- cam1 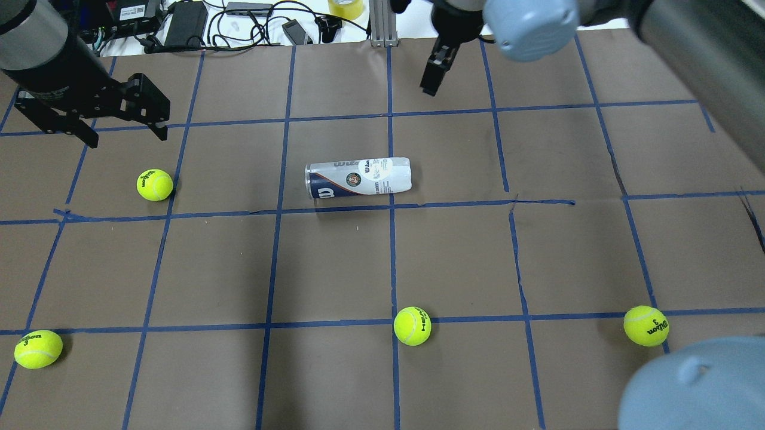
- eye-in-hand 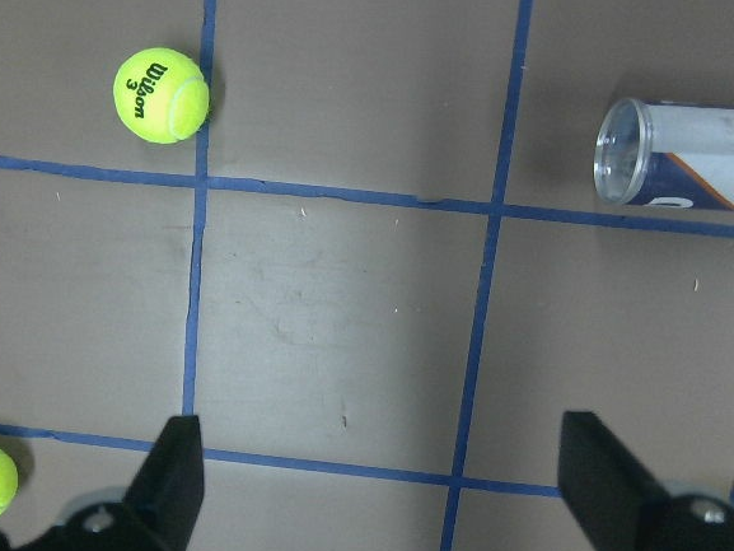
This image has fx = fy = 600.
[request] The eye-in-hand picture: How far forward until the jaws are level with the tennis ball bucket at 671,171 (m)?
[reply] 0.256 metres
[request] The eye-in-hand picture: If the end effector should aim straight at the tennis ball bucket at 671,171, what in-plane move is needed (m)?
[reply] 0.203 metres to the right, then 0.061 metres up
